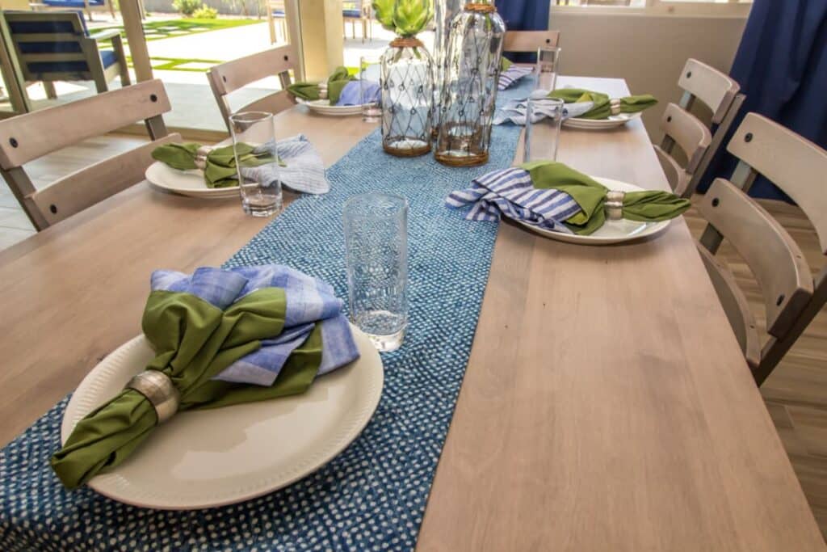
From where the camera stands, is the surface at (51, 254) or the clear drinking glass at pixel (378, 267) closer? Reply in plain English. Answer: The clear drinking glass at pixel (378, 267) is nearer the lens.
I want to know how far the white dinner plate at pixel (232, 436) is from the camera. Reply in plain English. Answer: The depth is 56.7 cm.
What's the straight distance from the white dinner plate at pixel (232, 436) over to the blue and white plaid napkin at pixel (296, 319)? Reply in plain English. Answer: Best guess: 12.4 cm.
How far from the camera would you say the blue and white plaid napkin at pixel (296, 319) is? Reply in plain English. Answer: Maybe 63.7 cm.
